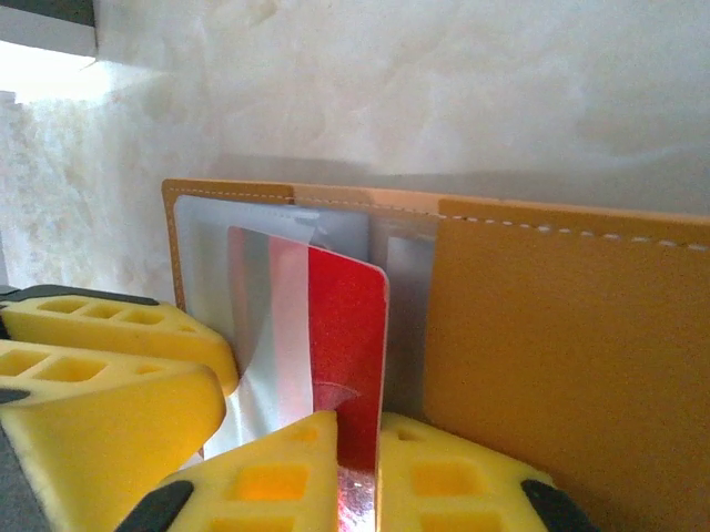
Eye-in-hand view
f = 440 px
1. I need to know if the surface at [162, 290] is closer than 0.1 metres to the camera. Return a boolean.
False
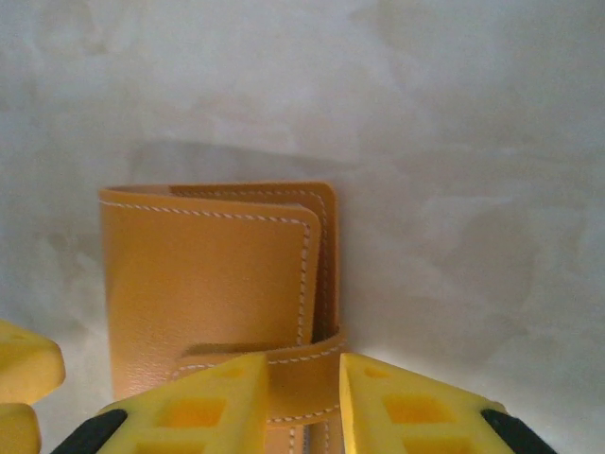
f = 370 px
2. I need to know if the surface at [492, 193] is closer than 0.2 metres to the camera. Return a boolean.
True
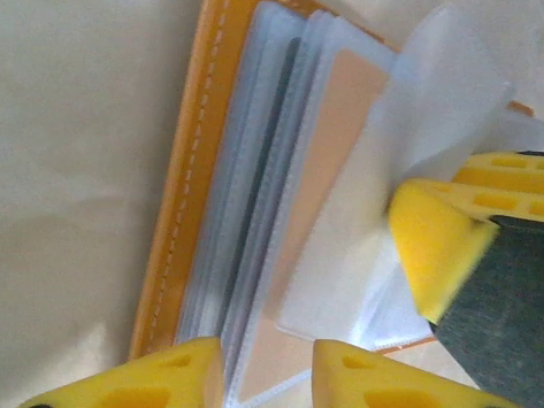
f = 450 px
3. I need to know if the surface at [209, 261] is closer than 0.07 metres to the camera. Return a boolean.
False
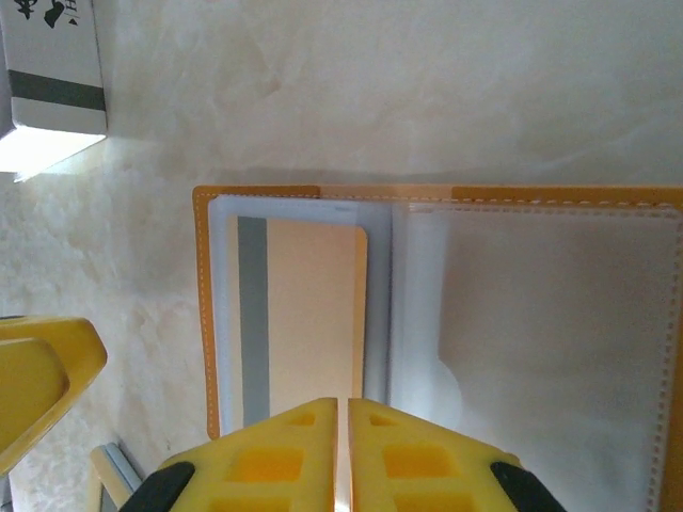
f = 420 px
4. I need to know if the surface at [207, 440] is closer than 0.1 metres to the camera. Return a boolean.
False
